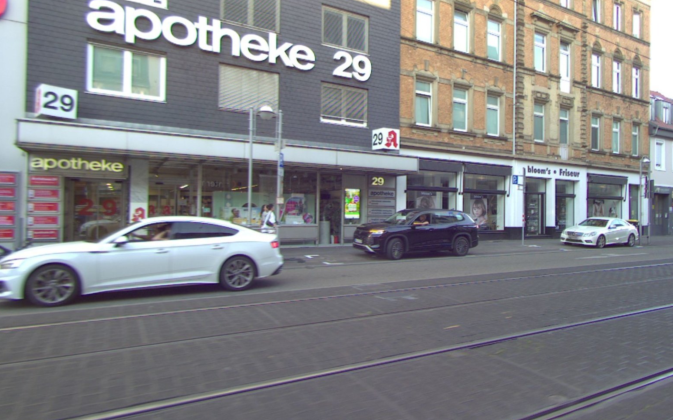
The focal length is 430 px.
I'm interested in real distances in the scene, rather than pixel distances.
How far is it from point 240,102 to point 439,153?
9.51m

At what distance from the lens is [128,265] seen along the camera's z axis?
745 cm

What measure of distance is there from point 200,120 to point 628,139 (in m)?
27.5

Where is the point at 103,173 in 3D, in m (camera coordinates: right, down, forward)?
(-7.31, -1.13, 14.09)

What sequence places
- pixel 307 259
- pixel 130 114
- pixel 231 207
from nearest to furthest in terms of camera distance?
1. pixel 307 259
2. pixel 130 114
3. pixel 231 207

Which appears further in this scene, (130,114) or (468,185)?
(468,185)

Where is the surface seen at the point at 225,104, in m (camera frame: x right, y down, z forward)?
(-3.97, -3.66, 15.64)

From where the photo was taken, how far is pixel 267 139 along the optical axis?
48.2ft

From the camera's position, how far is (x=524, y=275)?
29.7 ft

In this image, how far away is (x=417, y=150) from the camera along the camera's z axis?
19537 millimetres

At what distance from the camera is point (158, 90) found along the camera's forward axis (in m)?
14.8

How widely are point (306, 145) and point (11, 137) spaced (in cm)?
862

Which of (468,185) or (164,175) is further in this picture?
(468,185)

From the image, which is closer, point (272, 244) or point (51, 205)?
point (272, 244)

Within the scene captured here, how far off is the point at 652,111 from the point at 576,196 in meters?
13.1

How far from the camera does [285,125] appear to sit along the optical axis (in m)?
16.6

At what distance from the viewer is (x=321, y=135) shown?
17.2 metres

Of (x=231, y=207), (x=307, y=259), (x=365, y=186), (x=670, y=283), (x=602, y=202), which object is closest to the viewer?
(x=670, y=283)

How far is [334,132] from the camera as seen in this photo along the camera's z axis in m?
17.6

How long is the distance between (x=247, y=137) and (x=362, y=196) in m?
5.97

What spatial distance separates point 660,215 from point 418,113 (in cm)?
2281

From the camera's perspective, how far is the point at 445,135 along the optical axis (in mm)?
20286

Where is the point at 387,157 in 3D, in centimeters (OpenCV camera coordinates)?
(206, -199, 1682)
